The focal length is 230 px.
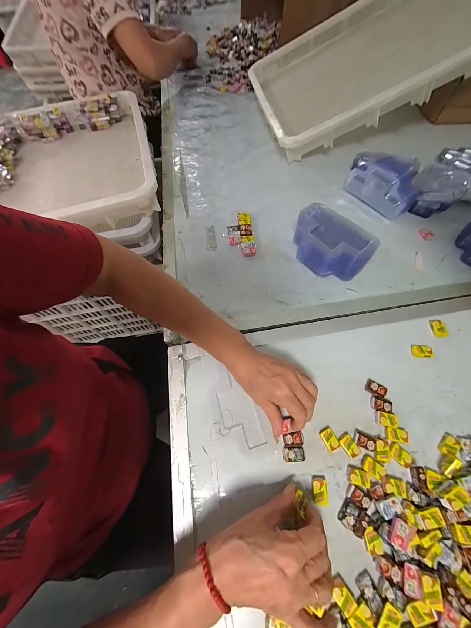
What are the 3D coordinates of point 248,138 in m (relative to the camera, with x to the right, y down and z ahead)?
(0.037, -0.504, 0.654)

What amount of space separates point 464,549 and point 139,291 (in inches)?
18.47

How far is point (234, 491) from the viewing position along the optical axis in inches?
11.48

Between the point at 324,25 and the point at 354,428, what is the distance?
1054 millimetres

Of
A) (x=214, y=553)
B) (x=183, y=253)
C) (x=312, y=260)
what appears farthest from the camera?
(x=183, y=253)

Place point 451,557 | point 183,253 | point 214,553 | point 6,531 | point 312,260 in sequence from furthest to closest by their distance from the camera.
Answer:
point 183,253
point 312,260
point 451,557
point 214,553
point 6,531

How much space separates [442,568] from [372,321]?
11.82 inches

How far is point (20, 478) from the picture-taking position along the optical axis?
6.62 inches

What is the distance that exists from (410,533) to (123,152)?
34.89 inches

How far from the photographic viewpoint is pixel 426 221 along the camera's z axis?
0.49 m

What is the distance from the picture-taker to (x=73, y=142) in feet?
2.00

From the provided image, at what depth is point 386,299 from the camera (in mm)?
409

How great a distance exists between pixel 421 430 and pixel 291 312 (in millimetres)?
244

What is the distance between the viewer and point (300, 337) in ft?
1.24

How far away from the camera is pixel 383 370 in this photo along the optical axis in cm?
35.2

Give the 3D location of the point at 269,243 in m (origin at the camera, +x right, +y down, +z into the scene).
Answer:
(0.071, -0.146, 0.469)

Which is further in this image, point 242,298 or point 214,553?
point 242,298

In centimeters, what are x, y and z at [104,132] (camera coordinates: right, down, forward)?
(-35.5, -49.3, 61.8)

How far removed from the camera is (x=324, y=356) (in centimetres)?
36.2

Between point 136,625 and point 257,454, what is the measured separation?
178mm

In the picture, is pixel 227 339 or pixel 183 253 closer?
pixel 227 339

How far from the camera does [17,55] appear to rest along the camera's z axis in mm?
907

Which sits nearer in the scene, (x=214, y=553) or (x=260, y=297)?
(x=214, y=553)
